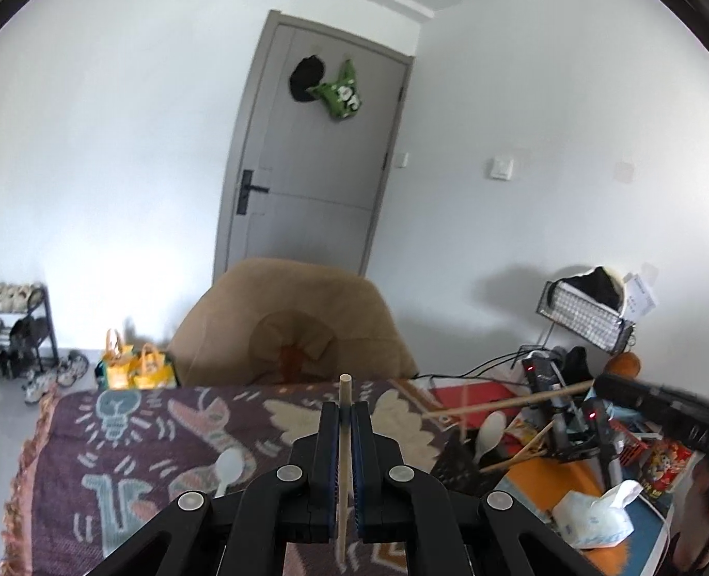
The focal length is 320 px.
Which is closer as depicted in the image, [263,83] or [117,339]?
[117,339]

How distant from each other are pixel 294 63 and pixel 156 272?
1.314m

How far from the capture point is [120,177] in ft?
3.883

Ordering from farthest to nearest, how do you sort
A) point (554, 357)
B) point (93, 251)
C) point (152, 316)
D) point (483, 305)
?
point (152, 316), point (93, 251), point (483, 305), point (554, 357)

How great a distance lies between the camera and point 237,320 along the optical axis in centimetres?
68.9

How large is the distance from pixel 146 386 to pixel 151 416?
92.4 centimetres

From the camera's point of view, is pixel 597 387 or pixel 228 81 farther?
pixel 228 81

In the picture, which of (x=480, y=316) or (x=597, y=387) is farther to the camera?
(x=480, y=316)

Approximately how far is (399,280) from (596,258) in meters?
1.015

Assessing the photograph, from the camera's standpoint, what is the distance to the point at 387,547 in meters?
0.274

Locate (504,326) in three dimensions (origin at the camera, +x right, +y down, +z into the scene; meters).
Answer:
(0.526, 0.124, 1.023)

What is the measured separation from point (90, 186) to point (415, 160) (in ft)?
5.492

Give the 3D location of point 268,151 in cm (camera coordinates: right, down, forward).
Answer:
(-42.9, -71.0, 148.4)

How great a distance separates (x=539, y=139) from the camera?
898 mm

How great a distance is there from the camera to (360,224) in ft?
6.109

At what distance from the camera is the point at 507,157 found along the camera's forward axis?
1.035 metres

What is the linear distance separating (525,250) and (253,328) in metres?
0.886

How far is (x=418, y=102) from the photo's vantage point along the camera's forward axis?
1547 millimetres

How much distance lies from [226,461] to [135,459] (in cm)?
12.9

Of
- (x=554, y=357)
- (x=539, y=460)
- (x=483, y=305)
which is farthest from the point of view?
(x=483, y=305)

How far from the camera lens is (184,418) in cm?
39.9

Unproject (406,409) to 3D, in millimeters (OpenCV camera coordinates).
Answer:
(99, 224, 558)

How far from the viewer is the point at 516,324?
0.978 metres
